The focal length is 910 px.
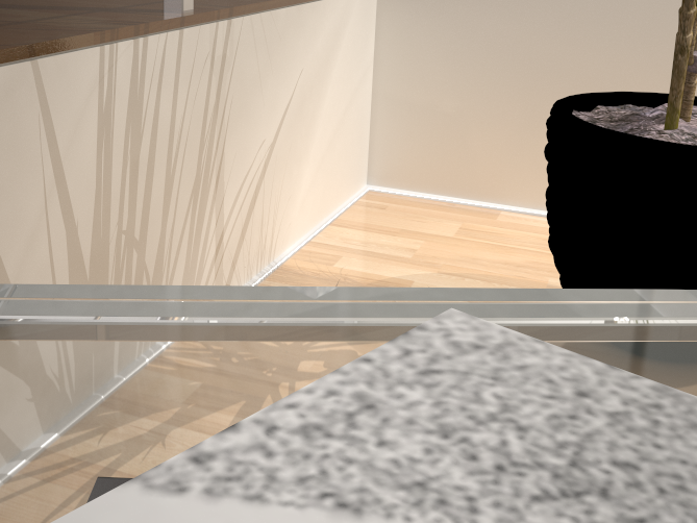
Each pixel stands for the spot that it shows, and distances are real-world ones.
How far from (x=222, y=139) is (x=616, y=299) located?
0.89 meters

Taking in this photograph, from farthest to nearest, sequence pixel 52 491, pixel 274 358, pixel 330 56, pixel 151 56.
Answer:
pixel 330 56, pixel 151 56, pixel 274 358, pixel 52 491

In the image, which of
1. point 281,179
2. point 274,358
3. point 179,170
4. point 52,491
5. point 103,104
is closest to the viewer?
point 52,491

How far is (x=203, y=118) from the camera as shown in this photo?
1224 mm

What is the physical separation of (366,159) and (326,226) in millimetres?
269

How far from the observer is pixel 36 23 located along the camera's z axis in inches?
39.3

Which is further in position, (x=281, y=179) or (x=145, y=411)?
(x=281, y=179)

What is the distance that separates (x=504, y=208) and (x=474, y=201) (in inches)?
2.6

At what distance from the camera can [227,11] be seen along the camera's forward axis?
1234 millimetres

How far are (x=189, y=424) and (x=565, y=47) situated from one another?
157 cm

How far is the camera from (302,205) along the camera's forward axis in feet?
5.40

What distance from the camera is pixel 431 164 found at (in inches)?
76.2

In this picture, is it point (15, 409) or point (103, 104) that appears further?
point (103, 104)

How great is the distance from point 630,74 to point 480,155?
34 centimetres

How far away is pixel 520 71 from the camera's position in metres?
1.81

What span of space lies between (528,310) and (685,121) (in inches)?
36.9

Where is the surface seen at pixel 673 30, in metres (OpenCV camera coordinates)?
(0.61, -0.43, 1.69)

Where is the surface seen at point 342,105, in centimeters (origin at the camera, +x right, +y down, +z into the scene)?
(-1, -30, 176)

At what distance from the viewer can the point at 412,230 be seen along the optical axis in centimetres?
177

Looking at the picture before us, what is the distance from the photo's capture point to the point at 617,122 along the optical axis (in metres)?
1.28

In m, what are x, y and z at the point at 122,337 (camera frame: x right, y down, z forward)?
(-0.10, 0.03, 0.42)

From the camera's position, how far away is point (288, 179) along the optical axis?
1555mm

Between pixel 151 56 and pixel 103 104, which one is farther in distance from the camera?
pixel 151 56
